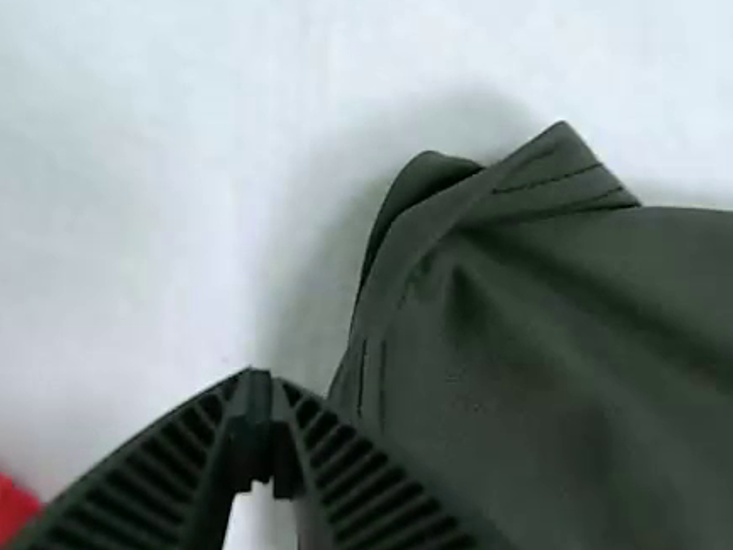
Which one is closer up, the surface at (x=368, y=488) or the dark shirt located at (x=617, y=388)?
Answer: surface at (x=368, y=488)
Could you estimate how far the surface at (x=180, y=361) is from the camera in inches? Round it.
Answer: 7
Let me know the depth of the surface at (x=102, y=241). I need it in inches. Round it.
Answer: 7
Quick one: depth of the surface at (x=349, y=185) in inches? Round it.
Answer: 7
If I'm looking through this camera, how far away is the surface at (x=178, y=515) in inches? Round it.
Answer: 4
